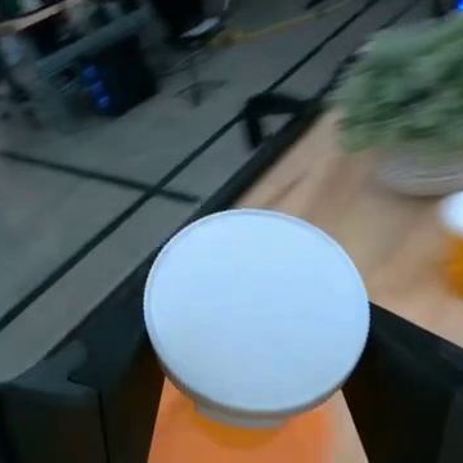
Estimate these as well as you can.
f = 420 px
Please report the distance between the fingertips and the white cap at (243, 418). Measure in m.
0.04 m.
